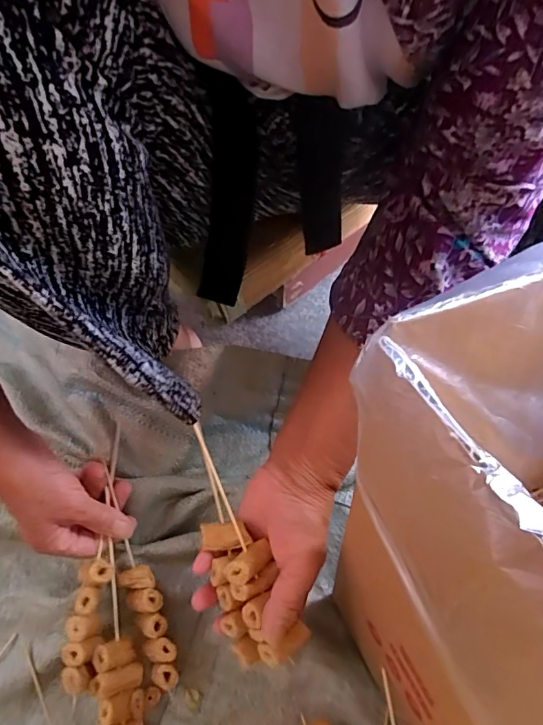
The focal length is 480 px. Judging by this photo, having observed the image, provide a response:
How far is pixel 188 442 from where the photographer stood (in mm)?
447

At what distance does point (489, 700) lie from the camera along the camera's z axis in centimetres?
16.4

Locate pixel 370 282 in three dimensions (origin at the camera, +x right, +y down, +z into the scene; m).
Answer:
(0.063, -0.049, 0.319)

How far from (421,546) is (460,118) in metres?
0.208

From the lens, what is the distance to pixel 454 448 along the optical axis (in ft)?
0.491

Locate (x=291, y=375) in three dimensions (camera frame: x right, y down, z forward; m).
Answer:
(0.019, 0.016, 0.480)

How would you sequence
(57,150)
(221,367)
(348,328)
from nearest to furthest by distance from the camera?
(57,150) < (348,328) < (221,367)

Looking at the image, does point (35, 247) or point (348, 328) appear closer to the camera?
point (35, 247)

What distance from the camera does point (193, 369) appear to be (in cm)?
43.7

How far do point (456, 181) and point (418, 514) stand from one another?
0.187 meters

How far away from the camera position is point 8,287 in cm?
26.6

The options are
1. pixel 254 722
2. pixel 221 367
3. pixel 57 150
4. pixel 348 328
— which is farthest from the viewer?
pixel 221 367

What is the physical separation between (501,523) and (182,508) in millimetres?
344

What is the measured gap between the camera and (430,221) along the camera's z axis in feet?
0.961

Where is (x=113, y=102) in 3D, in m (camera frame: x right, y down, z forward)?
(-0.066, -0.106, 0.212)

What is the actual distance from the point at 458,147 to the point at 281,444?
0.695 ft

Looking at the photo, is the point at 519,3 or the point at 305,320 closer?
the point at 519,3

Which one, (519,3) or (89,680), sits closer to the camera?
(519,3)

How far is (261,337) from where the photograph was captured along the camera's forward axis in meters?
0.601

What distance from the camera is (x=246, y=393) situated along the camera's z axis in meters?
0.486

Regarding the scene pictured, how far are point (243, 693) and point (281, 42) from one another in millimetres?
448

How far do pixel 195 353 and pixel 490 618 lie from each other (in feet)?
1.112

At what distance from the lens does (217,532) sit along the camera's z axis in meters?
0.361
